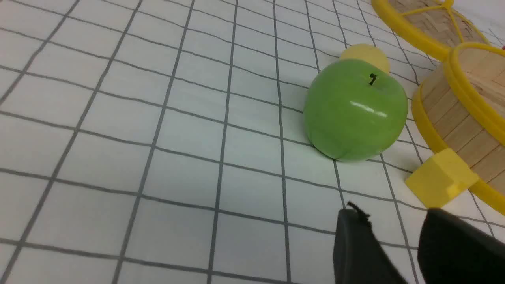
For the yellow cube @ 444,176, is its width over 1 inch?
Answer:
yep
